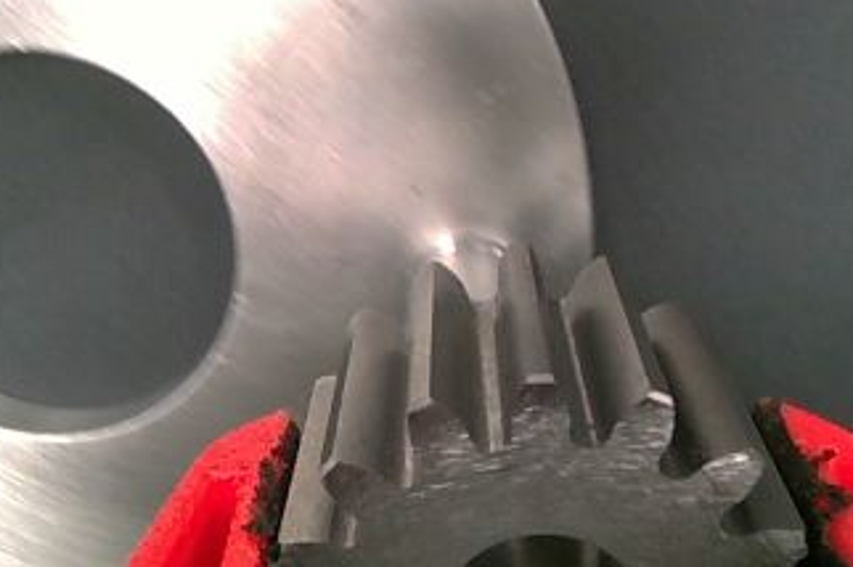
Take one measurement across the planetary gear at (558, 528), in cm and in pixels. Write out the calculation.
Actual size: about 3.9 cm
Edges: (282, 528), (801, 528)
Size in the image = 801 - 282 = 519 px
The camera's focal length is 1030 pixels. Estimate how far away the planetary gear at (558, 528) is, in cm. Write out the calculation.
Distance from the camera = focal length * actual size / size in the image = 1030 * 3.9 / 519 = 7.7 cm
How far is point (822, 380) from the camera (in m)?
0.139
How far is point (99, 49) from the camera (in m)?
0.121
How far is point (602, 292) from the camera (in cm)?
9.0
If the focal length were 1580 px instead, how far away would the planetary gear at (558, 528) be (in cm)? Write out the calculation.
Distance from the camera = focal length * actual size / size in the image = 1580 * 3.9 / 519 = 11.9 cm
